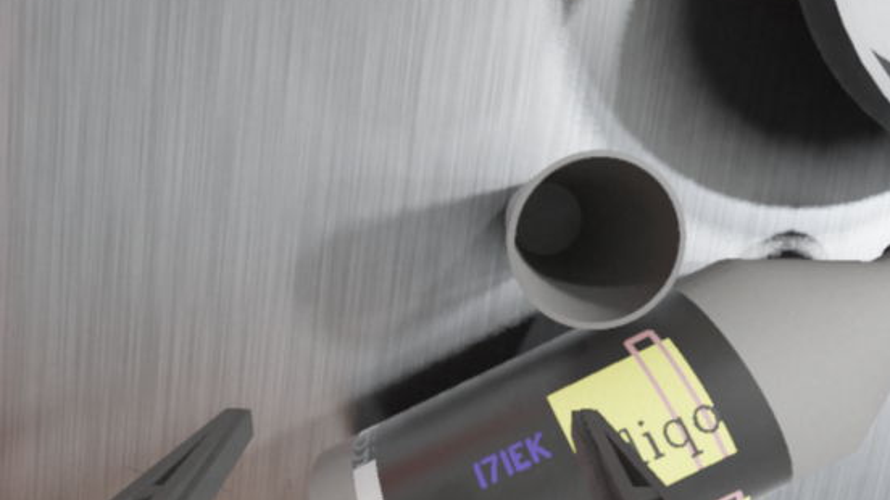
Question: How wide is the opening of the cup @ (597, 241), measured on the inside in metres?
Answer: 0.044 meters

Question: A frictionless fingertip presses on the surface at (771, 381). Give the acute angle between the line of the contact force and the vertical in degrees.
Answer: 21 degrees

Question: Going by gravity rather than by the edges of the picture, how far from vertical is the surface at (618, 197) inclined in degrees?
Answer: 8 degrees

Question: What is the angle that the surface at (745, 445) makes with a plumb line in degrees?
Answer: 90 degrees

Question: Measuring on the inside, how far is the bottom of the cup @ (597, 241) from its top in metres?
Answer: 0.063 meters

